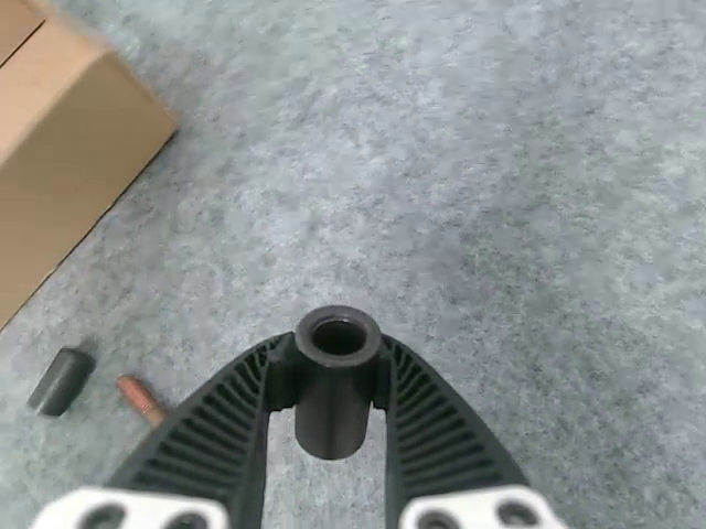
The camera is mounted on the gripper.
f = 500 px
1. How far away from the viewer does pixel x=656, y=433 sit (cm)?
That's 19.0 cm.
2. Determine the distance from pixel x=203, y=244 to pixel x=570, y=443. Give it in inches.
Just about 8.1 in.
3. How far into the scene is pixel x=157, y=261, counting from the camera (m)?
0.281 m, roughly.
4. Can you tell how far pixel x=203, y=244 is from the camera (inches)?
Roughly 10.9 in.
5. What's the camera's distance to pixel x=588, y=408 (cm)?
19.9 cm, roughly.
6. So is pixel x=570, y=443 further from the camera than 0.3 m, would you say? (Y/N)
N
